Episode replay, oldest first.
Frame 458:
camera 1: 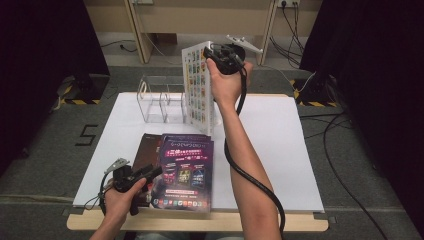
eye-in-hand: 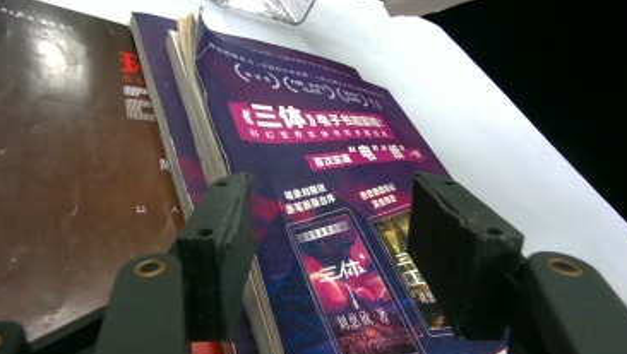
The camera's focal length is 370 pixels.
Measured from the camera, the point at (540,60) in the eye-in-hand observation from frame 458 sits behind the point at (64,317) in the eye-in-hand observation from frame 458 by 77.9 centimetres.
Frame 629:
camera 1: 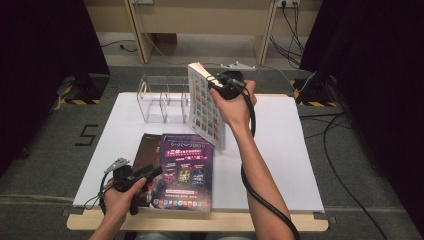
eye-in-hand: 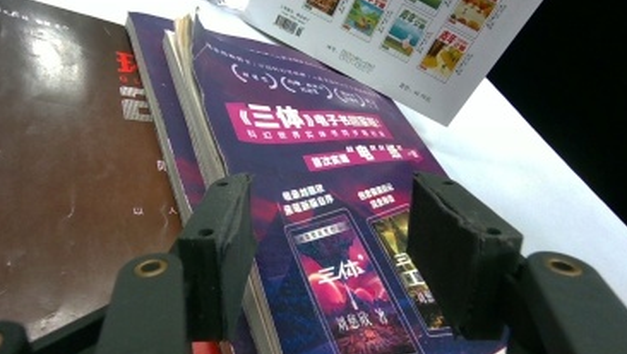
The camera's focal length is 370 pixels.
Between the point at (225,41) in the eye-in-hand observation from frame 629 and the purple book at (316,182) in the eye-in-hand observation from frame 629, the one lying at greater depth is the point at (225,41) in the eye-in-hand observation from frame 629.
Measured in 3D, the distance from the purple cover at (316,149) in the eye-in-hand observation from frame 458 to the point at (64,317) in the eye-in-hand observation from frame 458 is 12.9 centimetres.
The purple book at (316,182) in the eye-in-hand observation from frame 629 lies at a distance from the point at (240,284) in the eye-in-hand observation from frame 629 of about 9.8 centimetres.
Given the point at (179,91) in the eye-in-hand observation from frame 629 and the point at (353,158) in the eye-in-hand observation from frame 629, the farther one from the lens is the point at (353,158) in the eye-in-hand observation from frame 629.
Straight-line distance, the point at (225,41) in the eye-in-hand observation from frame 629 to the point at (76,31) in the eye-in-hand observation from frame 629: 8.2 centimetres.
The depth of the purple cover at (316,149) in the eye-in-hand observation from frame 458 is 19.5 centimetres.
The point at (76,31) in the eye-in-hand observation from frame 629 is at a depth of 18.1 centimetres.
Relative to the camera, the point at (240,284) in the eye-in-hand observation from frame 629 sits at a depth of 8.5 centimetres.
